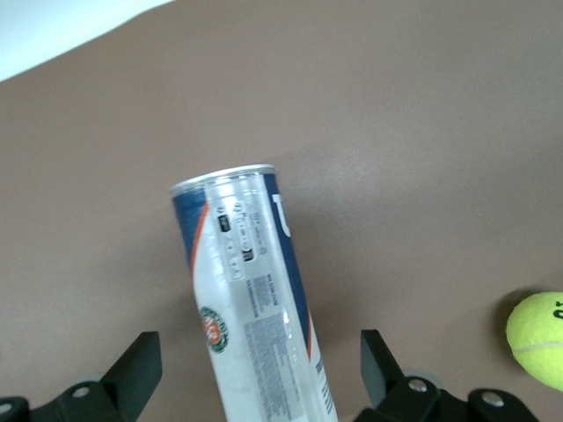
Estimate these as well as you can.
The forward offset of the can at pixel column 265, row 352 from the gripper's fingertips along the tool axis is 4.2 centimeters.
For the arm to point straight at the can at pixel column 265, row 352, its up/down shift in the gripper's own frame is 3.1 centimeters down.
